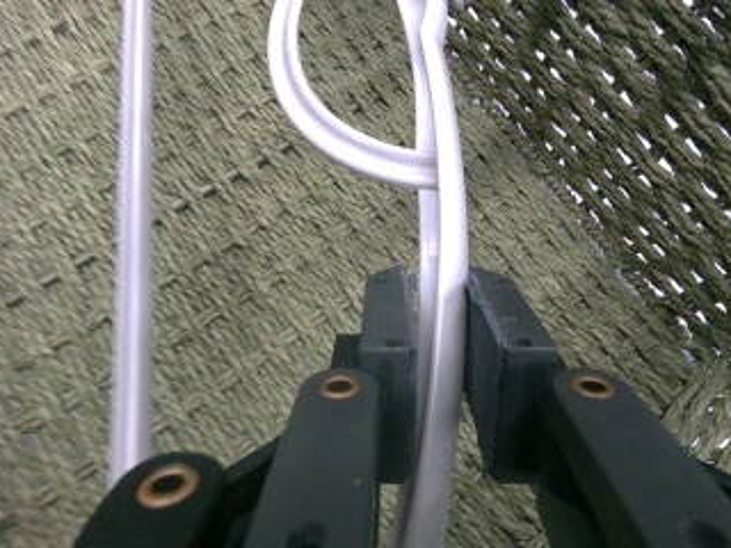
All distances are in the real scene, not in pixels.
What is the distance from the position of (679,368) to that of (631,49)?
0.13 metres

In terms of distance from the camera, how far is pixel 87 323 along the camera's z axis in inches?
7.36

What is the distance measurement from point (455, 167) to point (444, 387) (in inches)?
1.77

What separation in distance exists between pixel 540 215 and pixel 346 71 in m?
0.11

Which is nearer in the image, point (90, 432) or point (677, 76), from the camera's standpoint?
point (677, 76)

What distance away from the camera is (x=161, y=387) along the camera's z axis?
0.18m

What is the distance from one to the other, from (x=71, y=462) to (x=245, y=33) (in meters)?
0.19

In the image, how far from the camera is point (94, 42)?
219 mm

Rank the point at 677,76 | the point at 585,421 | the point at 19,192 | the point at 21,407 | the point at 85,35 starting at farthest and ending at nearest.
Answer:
1. the point at 85,35
2. the point at 19,192
3. the point at 21,407
4. the point at 677,76
5. the point at 585,421

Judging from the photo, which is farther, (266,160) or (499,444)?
(266,160)

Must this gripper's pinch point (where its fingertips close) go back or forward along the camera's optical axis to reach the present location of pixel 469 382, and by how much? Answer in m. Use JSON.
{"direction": "back", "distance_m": 0.023}

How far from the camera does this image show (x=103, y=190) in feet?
0.66

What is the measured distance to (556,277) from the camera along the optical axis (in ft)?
0.69

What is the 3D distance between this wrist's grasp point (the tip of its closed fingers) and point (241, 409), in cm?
10.3

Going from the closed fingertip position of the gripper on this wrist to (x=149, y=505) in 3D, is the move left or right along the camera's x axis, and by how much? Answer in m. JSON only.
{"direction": "left", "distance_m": 0.039}

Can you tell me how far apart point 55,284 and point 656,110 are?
0.23m

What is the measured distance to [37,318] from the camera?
0.609 ft

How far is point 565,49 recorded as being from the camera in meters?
0.18

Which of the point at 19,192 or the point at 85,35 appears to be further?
the point at 85,35

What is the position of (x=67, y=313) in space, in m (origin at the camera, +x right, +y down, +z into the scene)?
(-0.109, 0.015, 0.187)

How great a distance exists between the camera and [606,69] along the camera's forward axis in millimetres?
171

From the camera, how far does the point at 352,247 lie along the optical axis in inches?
8.13

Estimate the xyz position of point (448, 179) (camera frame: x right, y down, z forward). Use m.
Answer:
(0.017, -0.020, 0.102)

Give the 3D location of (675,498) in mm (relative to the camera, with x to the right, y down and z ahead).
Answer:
(31, 22, 47)

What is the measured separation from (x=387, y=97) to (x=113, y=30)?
0.12 m

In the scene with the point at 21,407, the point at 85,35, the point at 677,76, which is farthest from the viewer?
the point at 85,35

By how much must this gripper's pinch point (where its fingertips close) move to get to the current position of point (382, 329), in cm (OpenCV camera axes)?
(-1.4, 0.2, -3.0)
